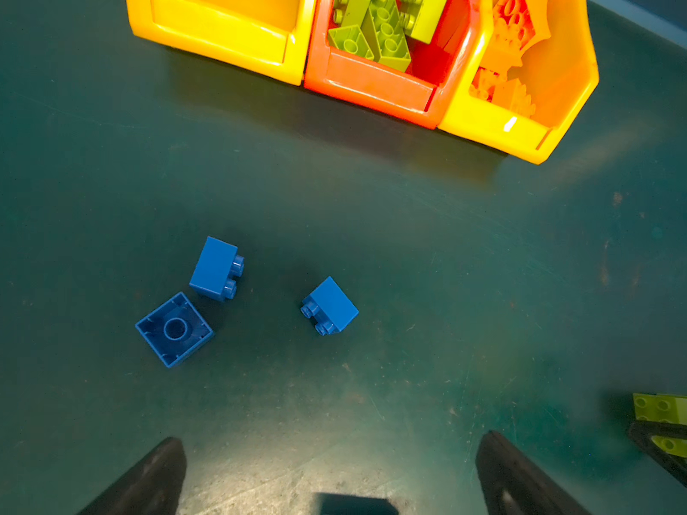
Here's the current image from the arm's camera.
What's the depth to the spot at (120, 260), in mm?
186 mm

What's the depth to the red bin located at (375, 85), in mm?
237 mm

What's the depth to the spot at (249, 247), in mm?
216 mm

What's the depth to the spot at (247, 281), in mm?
209 mm

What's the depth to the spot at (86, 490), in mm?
151 mm

